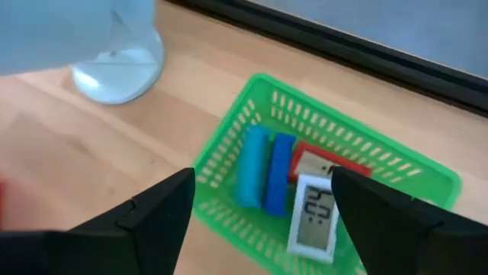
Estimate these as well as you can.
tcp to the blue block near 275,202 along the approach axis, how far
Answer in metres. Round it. 0.06 m
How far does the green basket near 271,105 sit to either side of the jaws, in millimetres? right: 13 mm
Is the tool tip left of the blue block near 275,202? yes
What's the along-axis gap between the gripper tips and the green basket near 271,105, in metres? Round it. 0.11 m
